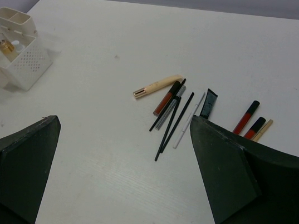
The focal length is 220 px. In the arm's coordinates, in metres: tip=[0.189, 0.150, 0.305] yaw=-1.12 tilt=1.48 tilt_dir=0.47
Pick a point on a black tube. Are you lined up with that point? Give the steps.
Black tube: at (209, 103)
Where the gripper would land, going straight down: (157, 198)
Gap right in the image ≈ 0.126 m
Gap up in the image ≈ 0.183 m
Image right, in the arm's axes = (cos(yaw), sin(yaw)) = (cos(-1.12), sin(-1.12)) = (0.436, -0.900)
Image up, in the arm's axes = (-sin(yaw), cos(yaw)) = (0.900, 0.436)
Move = gap right · image right + gap up · image up = 0.126 · (0.436, -0.900) + 0.183 · (0.900, 0.436) = (0.220, -0.034) m
New position = tip + move = (0.189, 0.150) + (0.220, -0.034) = (0.409, 0.116) m
Distance to move = √(0.220² + (-0.034)²) = 0.223 m
Lined up (within 0.02 m)? 0.223 ≥ 0.02, so no
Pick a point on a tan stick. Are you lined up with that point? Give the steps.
Tan stick: at (157, 85)
Where the gripper would land, going straight down: (157, 198)
Gap right in the image ≈ 0.022 m
Gap up in the image ≈ 0.245 m
Image right, in the arm's axes = (cos(yaw), sin(yaw)) = (cos(-1.12), sin(-1.12)) = (0.436, -0.900)
Image up, in the arm's axes = (-sin(yaw), cos(yaw)) = (0.900, 0.436)
Move = gap right · image right + gap up · image up = 0.022 · (0.436, -0.900) + 0.245 · (0.900, 0.436) = (0.230, 0.087) m
New position = tip + move = (0.189, 0.150) + (0.230, 0.087) = (0.419, 0.237) m
Distance to move = √(0.230² + 0.087²) = 0.246 m
Lined up (within 0.02 m)? 0.246 ≥ 0.02, so no
